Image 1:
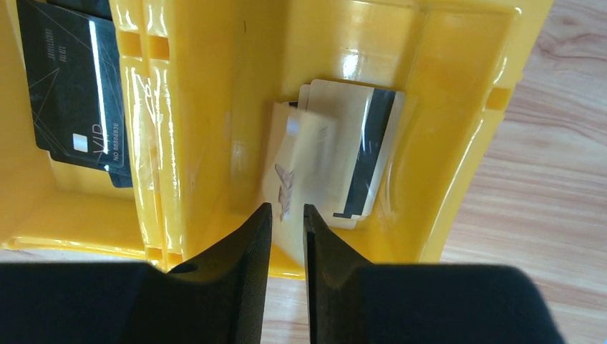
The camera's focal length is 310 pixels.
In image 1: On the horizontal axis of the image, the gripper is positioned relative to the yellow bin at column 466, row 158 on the left.
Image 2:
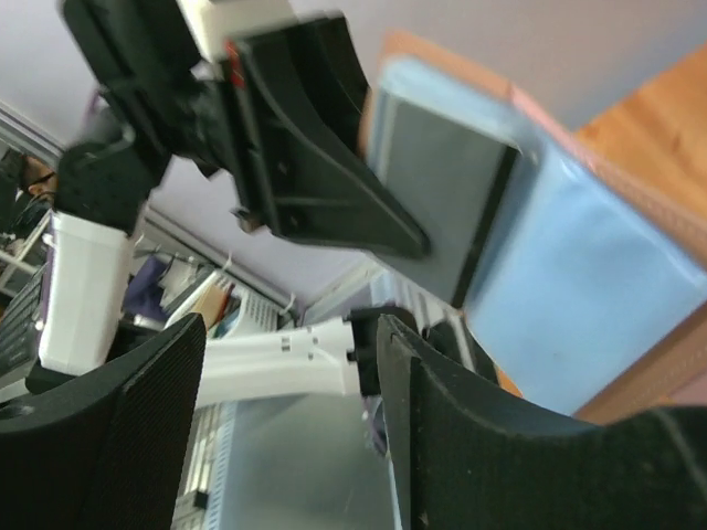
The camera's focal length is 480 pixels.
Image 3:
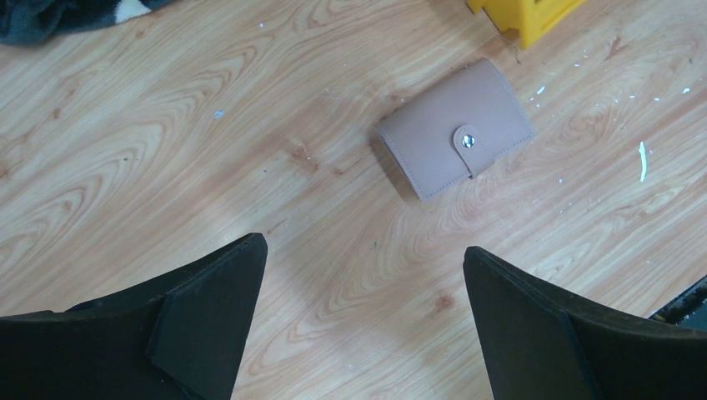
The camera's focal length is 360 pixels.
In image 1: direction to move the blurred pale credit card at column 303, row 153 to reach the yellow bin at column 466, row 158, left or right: right
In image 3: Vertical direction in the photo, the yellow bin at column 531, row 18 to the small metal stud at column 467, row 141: down.
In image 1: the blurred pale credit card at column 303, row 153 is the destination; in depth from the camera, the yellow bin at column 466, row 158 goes farther
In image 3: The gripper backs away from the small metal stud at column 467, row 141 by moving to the left.
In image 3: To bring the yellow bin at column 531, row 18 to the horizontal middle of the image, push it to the left.
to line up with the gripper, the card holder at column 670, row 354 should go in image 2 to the left.
